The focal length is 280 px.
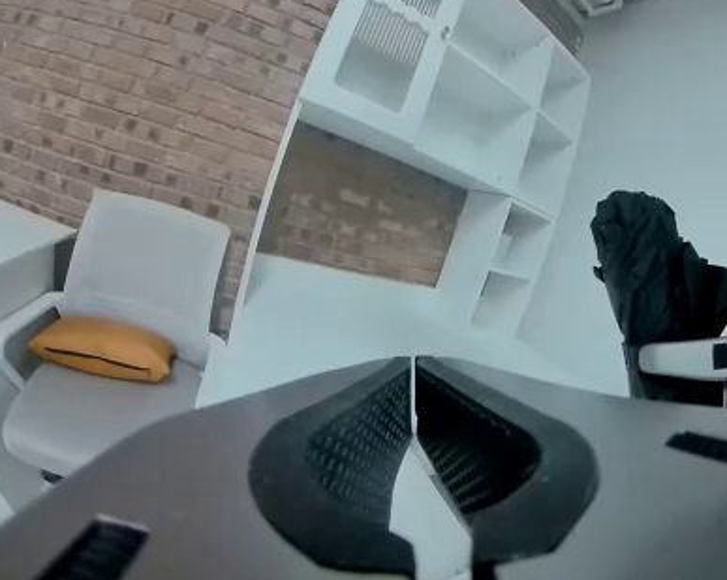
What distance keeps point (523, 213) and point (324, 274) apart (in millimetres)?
745

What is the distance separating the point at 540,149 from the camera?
0.923 metres

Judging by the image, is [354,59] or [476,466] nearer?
[476,466]

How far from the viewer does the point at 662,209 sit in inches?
6.53

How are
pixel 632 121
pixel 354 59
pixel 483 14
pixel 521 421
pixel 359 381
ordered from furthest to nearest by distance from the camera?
pixel 632 121 → pixel 483 14 → pixel 354 59 → pixel 359 381 → pixel 521 421

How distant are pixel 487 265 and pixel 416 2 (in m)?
0.812

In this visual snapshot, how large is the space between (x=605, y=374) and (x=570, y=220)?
69.8 centimetres

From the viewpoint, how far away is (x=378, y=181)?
0.948 m

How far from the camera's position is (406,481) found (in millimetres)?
531

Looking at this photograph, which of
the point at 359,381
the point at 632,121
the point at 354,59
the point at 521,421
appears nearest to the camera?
the point at 521,421

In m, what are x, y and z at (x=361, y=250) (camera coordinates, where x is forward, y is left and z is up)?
(1.034, 0.009, 0.142)

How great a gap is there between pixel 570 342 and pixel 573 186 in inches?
28.81

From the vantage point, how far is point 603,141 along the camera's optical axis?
90.4 centimetres

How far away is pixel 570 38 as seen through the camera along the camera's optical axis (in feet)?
3.034

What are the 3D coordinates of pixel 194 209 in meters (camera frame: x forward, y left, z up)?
(0.810, 0.527, 0.225)

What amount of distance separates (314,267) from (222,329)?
398 mm

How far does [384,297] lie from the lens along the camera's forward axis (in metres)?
1.013

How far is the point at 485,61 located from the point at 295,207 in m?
0.909

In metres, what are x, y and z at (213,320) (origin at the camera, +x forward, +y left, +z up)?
(0.954, 0.507, -0.115)

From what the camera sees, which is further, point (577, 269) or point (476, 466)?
point (577, 269)

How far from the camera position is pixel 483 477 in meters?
0.078

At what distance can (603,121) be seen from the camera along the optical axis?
89.2 centimetres

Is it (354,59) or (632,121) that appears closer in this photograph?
(354,59)
